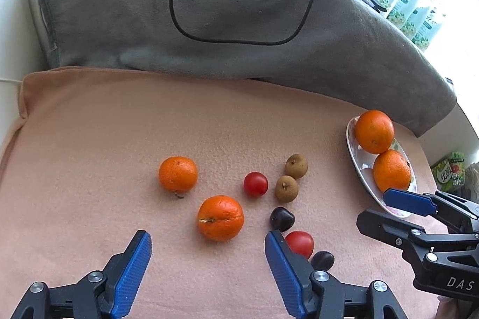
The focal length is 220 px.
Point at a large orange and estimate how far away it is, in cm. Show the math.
Location: (221, 214)
Endpoints: (210, 239), (230, 197)
Apparent size = √((230 - 210)² + (239 - 197)²) = 47 px
True size ≈ 3.8 cm
Depth = focal length · true size / apparent size = 220 · 3.8 / 47 = 17.8 cm
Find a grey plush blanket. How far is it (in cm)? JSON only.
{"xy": [112, 12], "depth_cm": 18.3}
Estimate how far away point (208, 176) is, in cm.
21.8
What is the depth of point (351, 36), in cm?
18.3
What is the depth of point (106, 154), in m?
0.21
